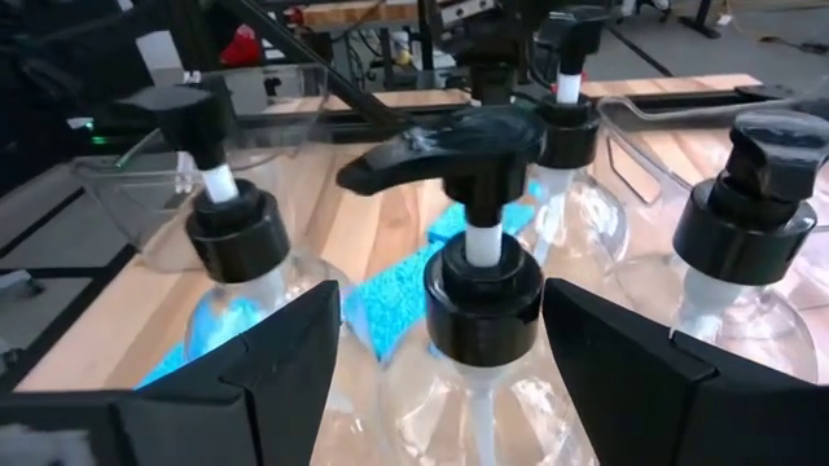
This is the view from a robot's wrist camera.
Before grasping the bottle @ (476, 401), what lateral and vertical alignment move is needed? 0.6cm to the right; 2.4cm down
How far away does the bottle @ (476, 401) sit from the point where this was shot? roughly 11.0cm
